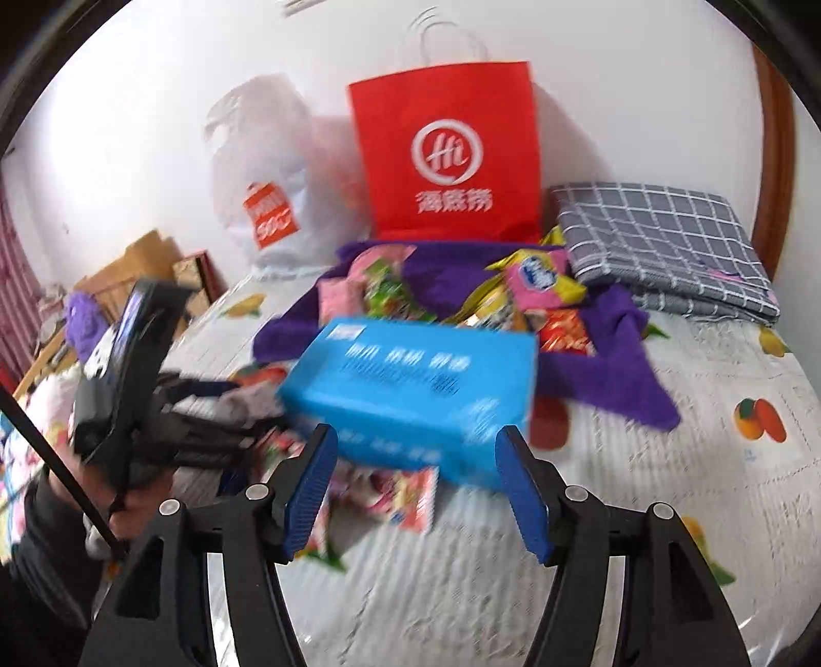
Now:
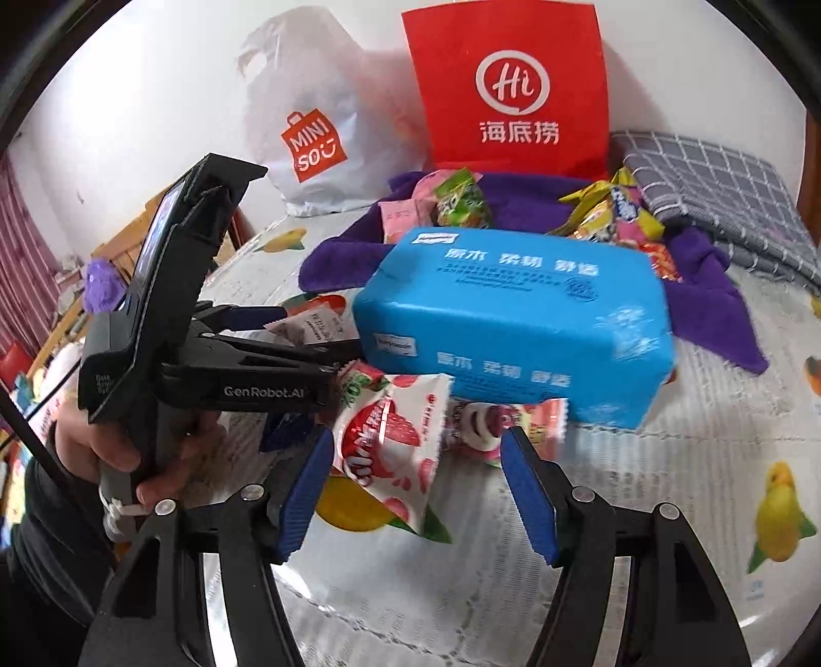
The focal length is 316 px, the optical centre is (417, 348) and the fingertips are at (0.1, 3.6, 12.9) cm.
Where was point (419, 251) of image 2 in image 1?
[329, 346]
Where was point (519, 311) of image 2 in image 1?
[392, 404]
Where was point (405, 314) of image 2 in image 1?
[311, 405]
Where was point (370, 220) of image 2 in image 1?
[310, 300]
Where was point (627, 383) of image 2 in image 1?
[484, 460]
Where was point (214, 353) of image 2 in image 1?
[169, 425]
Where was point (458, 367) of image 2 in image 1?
[355, 441]
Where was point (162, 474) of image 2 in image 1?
[131, 511]
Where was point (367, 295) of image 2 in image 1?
[288, 385]
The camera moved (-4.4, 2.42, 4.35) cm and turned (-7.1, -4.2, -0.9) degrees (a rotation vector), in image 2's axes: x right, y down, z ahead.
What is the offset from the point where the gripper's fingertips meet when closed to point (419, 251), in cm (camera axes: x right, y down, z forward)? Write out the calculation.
In image 1: (329, 346)
Lens distortion: small
With the camera's turn undone = (329, 346) rotated by (7.1, 4.2, 0.9) degrees = (353, 306)
Shift in x = 353 − 419 = -66 px
Pixels from centre = 353 − 417 = -64 px
Depth = (focal length × move right − pixels from centre × move ahead) ÷ shift = (316 × (-4.4) − (-64) × 4.35) ÷ (-66) = (-1390.4 − (-278.4)) ÷ (-66) = -1112 ÷ (-66) = 16.8 cm
Right of the camera ≈ 0.2 cm
Down from the camera ≈ -5.4 cm
From the fingertips = (right, down, depth) − fingertips = (0.2, -5.4, 16.8) − (0.1, 3.6, 12.9) = (0.1, -9.0, 3.9) cm
Would the fingertips close on that exact spot? no
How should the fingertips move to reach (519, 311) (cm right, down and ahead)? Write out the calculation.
In image 1: (392, 404)
Lens distortion: small
With the camera's turn undone = (392, 404) rotated by (7.1, 4.2, 0.9) degrees = (415, 364)
Shift in x = 415 − 519 = -104 px
Pixels from centre = 415 − 417 = -2 px
Depth = (focal length × move right − pixels from centre × move ahead) ÷ shift = (316 × (-4.4) − (-2) × 4.35) ÷ (-104) = (-1390.4 − (-8.7)) ÷ (-104) = -1381.7 ÷ (-104) = 13.3 cm
Right of the camera ≈ 4.5 cm
Down from the camera ≈ -1.6 cm
From the fingertips = (right, down, depth) − fingertips = (4.5, -1.6, 13.3) − (0.1, 3.6, 12.9) = (4.4, -5.2, 0.4) cm
Would the fingertips close on that exact spot? no
